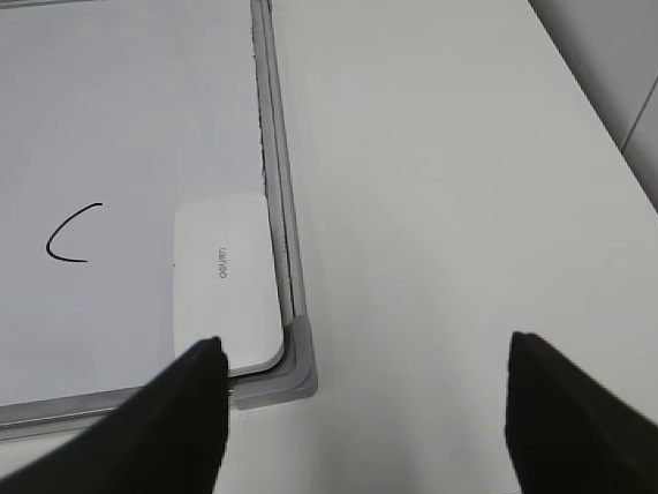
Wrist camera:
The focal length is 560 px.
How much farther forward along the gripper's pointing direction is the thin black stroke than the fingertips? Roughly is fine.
Approx. 30 cm
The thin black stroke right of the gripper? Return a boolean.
False
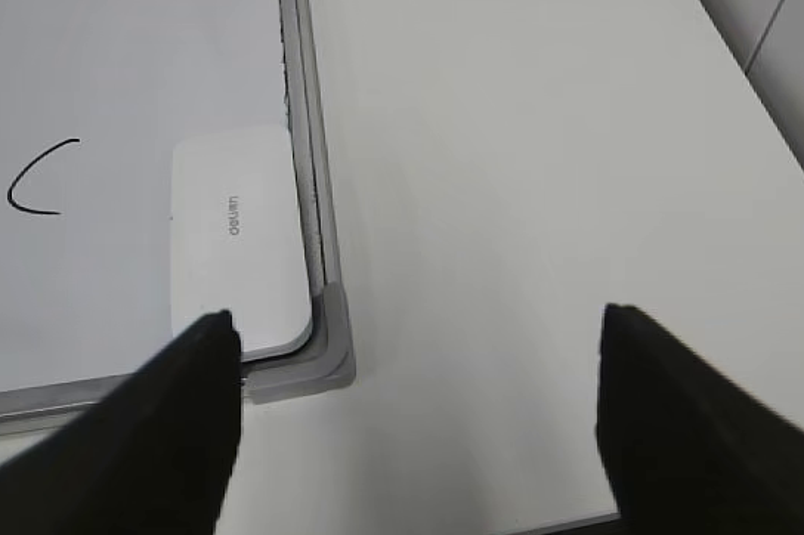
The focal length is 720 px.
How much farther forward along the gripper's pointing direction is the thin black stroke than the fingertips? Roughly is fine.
Approx. 30 cm
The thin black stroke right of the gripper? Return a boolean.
False
